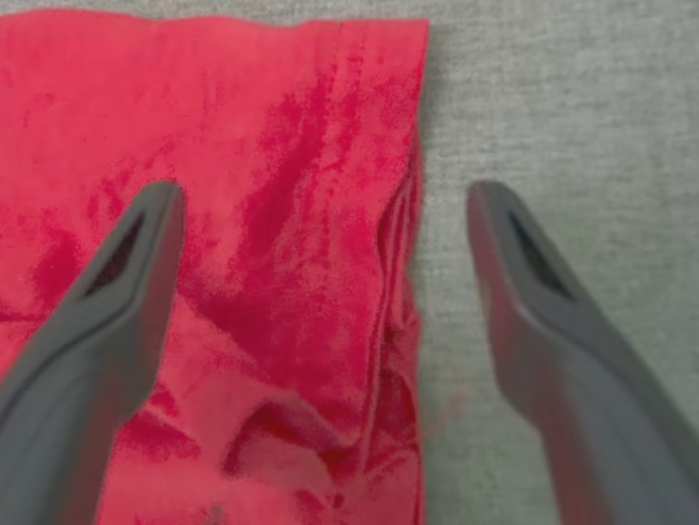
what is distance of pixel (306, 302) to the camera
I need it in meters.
That's 0.145 meters.

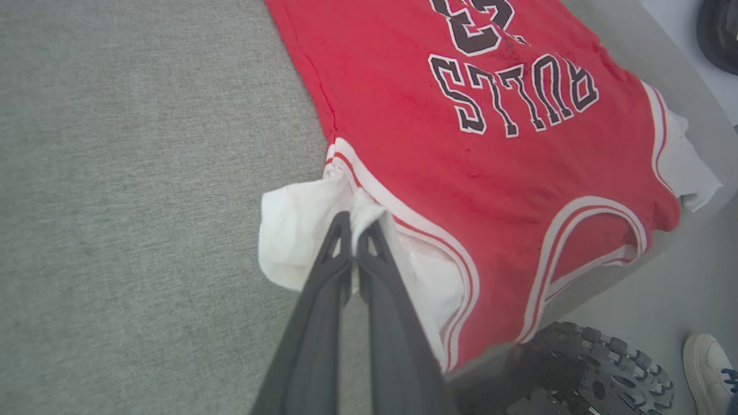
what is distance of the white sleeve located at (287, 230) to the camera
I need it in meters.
That's 0.130 meters.

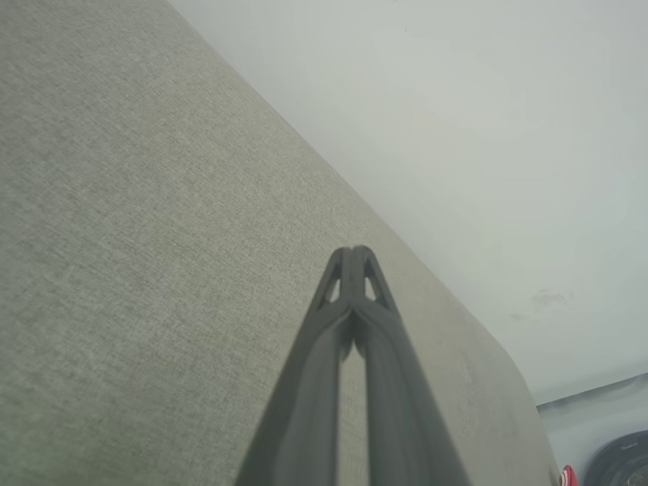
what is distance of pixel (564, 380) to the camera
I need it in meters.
That's 0.963 meters.

